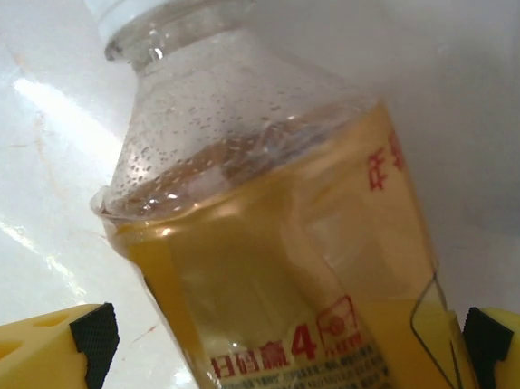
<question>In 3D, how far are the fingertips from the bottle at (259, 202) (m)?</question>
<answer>approximately 0.053m</answer>
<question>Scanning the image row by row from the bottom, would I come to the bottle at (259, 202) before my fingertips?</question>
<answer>no</answer>
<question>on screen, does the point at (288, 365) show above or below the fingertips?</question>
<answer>below</answer>
